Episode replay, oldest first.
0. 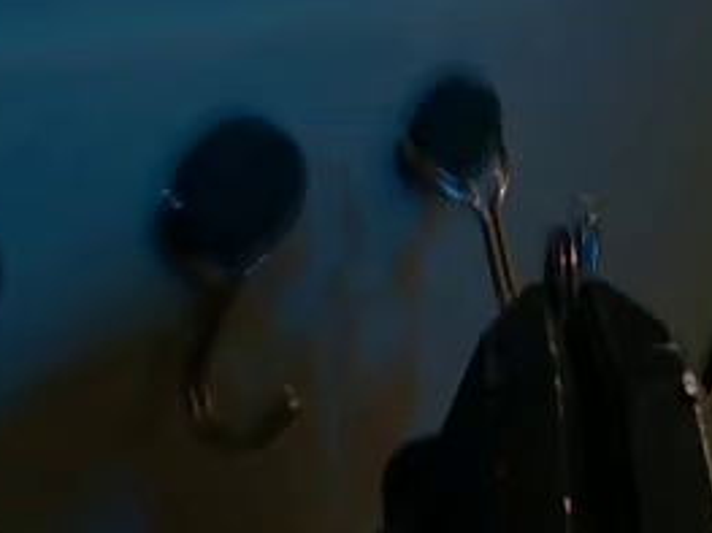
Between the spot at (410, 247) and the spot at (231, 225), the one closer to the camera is the spot at (231, 225).
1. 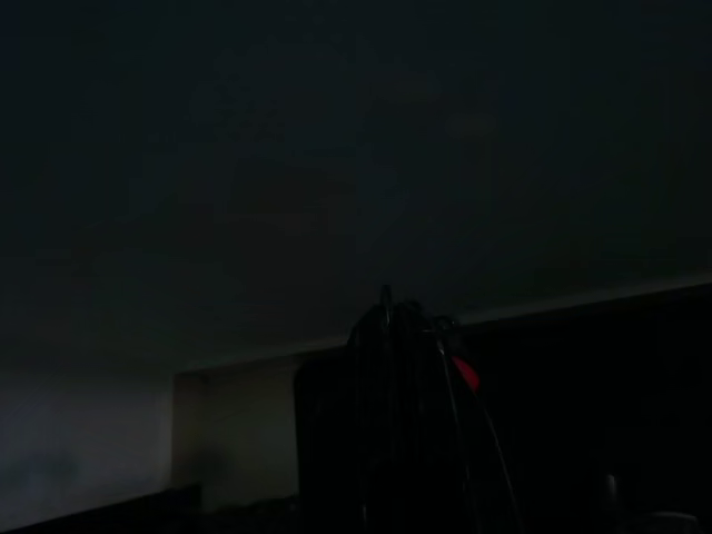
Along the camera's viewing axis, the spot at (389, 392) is 7.6 cm out.
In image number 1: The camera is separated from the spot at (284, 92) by 17.3 cm.
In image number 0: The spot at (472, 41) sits 15.1 cm from the camera.
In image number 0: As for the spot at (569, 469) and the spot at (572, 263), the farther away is the spot at (572, 263).
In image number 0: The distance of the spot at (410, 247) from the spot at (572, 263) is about 3.7 cm.
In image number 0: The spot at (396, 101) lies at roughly 14.2 cm from the camera.
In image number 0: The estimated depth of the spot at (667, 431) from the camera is 8.2 cm.
